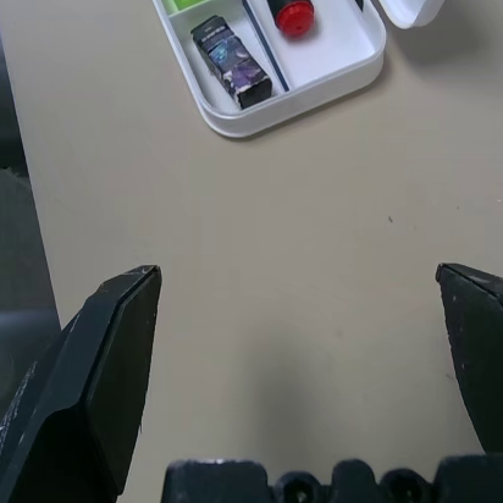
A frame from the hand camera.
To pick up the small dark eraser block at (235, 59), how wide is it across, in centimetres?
1.7cm
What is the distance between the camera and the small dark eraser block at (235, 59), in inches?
8.2in
